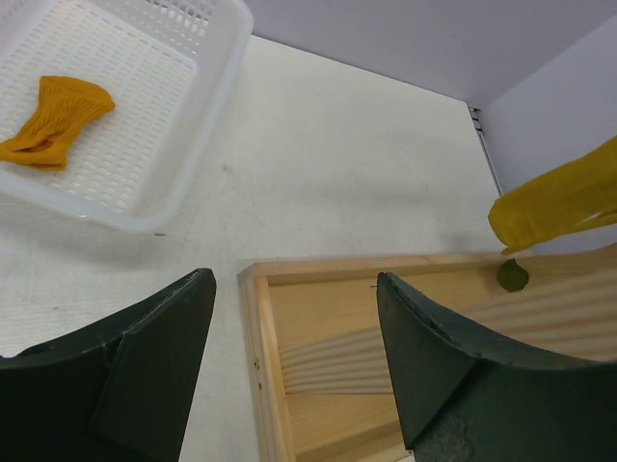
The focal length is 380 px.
est. distance the basket at 229,58 to the surface at 377,191:
313 millimeters
more distant: the surface at 21,248 or the basket at 229,58:
the basket at 229,58
3D distance between the surface at 489,196 and the counter at 366,164:
330 millimeters
